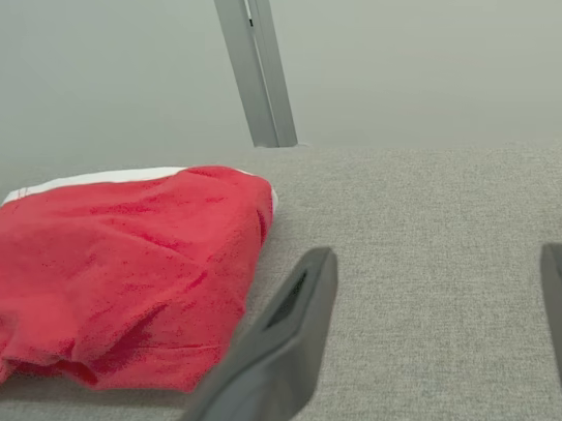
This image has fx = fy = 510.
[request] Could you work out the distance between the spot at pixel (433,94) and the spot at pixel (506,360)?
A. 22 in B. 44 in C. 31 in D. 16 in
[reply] A.
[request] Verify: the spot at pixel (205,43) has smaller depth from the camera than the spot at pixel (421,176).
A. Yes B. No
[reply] B.
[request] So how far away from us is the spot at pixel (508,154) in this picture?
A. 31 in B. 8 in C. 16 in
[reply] C.
